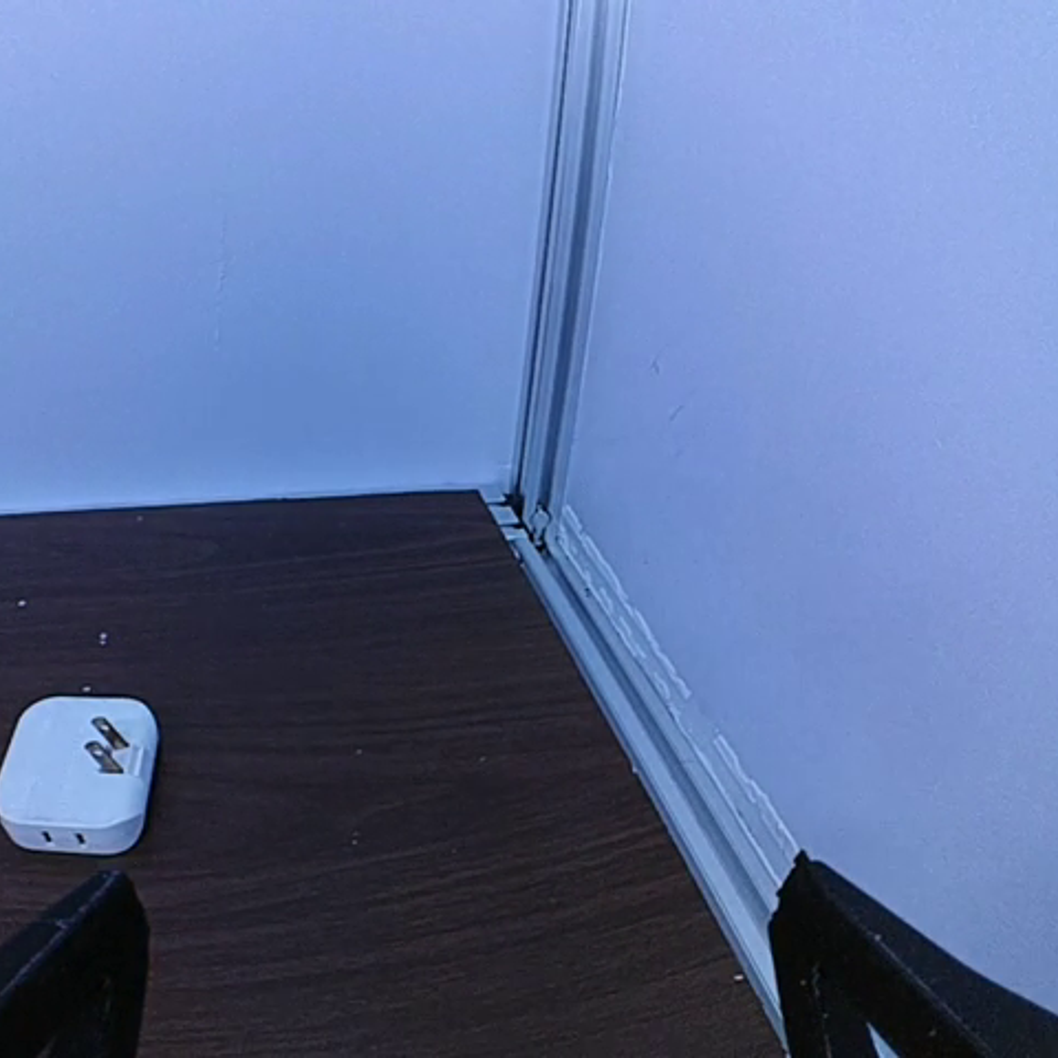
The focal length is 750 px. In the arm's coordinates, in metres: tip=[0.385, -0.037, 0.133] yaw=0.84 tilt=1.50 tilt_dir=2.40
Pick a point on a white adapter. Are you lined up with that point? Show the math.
White adapter: at (78, 772)
Spot straight below the gripper: below the picture
Error right in the picture: about -0.130 m
Error up in the picture: about 0.109 m
Picture right, in the arm's axes = (cos(yaw), sin(yaw)) = (cos(0.84), sin(0.84)) = (0.667, 0.745)
Picture up, in the arm's axes = (-sin(yaw), cos(yaw)) = (-0.745, 0.667)
Move = error right * picture right + error up * picture up = -0.130 * (0.667, 0.745) + 0.109 * (-0.745, 0.667) = (-0.168, -0.024) m
Goal = tip + move = (0.385, -0.037) + (-0.168, -0.024) = (0.217, -0.061) m
Distance to move = sqrt((-0.168)^2 + (-0.024)^2) = 0.170 m
Lined up (within 0.02 m)? 0.170 >= 0.02, so no
